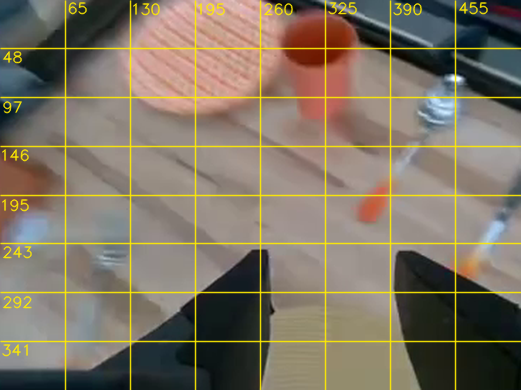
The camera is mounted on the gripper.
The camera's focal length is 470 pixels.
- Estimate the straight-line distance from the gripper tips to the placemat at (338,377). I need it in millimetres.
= 343
